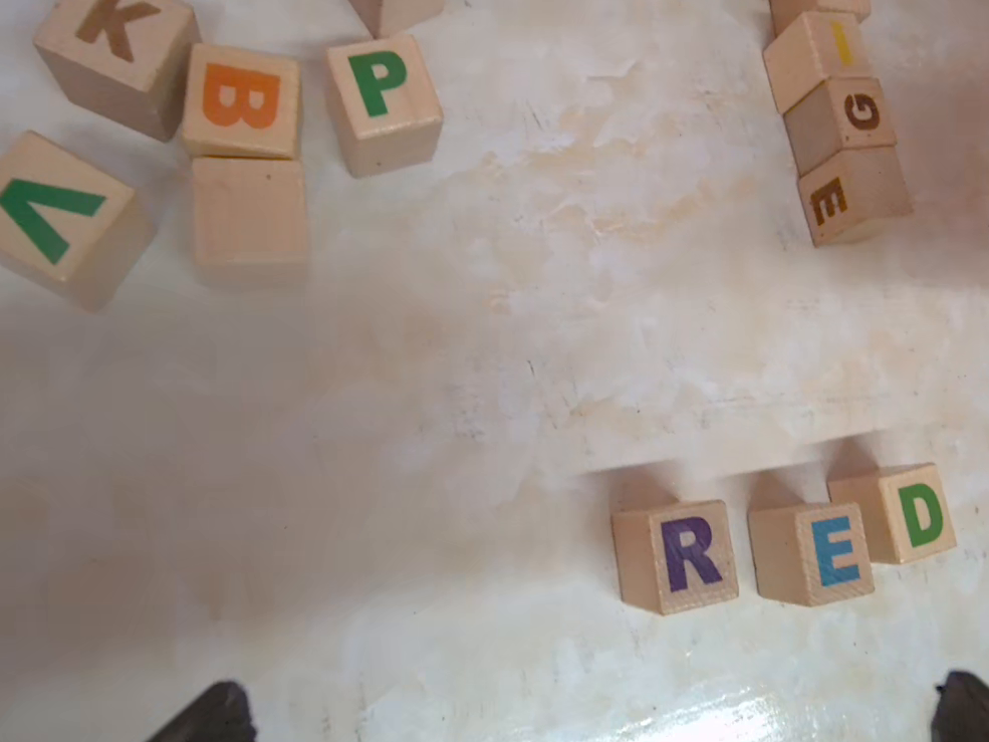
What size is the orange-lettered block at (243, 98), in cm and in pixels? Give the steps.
True size ≈ 3.1 cm
Opposite edges: (238, 156), (248, 51)
Size in pixels = √((248 - 238)² + (156 - 51)²) = 105 px
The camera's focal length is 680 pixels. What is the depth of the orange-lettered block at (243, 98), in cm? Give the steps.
Distance = focal length × true size / size in pixels = 680 × 3.1 / 105 = 20.1 cm
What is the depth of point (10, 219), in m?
0.17
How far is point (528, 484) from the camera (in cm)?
23.1
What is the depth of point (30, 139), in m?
0.17
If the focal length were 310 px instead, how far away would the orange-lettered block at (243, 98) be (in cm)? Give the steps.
Distance = focal length × true size / size in pixels = 310 × 3.1 / 105 = 9.2 cm
